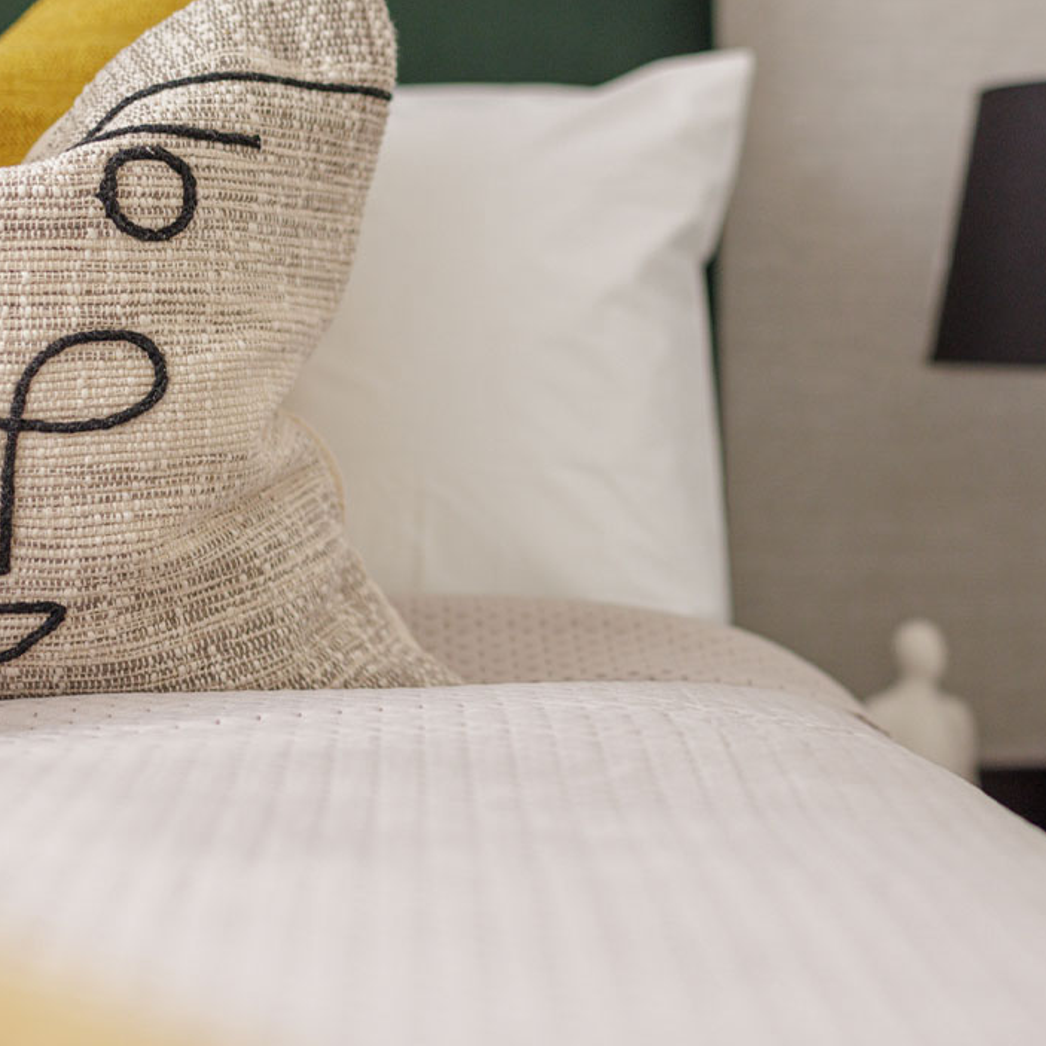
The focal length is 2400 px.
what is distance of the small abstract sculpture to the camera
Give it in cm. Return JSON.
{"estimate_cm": 173}
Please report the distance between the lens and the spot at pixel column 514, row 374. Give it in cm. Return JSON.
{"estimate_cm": 152}
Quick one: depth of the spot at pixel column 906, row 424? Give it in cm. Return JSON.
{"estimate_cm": 194}
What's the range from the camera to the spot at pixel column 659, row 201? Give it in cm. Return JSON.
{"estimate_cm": 161}
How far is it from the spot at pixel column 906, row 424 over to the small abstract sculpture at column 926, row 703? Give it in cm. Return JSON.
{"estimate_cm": 29}
